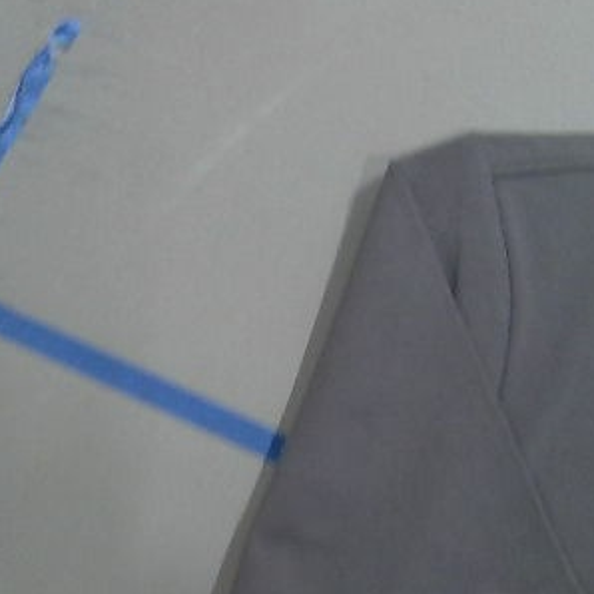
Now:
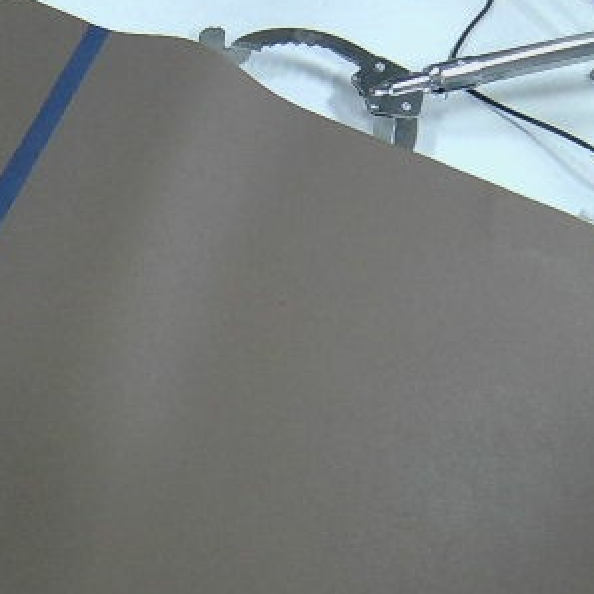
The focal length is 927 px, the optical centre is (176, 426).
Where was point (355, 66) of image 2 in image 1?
out of view
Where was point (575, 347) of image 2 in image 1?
out of view
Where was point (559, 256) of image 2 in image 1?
out of view
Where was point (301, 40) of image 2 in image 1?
out of view
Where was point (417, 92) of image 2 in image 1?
out of view
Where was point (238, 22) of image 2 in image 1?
out of view
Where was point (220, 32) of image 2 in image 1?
out of view
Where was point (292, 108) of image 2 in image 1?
out of view
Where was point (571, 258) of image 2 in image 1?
out of view
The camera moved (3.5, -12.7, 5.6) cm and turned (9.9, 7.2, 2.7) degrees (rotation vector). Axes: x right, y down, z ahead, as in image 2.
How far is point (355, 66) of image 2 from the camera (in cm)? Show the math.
Same point in image 1: out of view, so can't triangulate
Depth by eye ≈ 63.6 cm
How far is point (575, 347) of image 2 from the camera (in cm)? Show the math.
Same point in image 1: out of view, so can't triangulate
Depth by eye ≈ 40.6 cm
